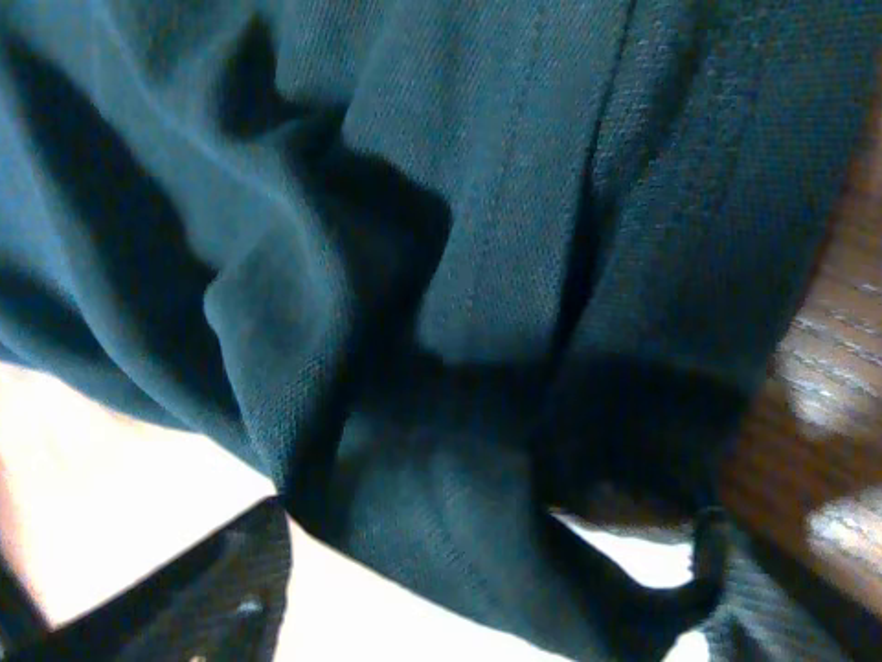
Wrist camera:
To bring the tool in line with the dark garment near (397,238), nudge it left.
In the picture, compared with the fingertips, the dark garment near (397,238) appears higher.
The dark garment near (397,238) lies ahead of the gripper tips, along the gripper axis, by 32 mm.
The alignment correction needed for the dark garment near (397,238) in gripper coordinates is 18 mm to the left and 41 mm up.
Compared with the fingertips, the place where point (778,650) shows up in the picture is lower.
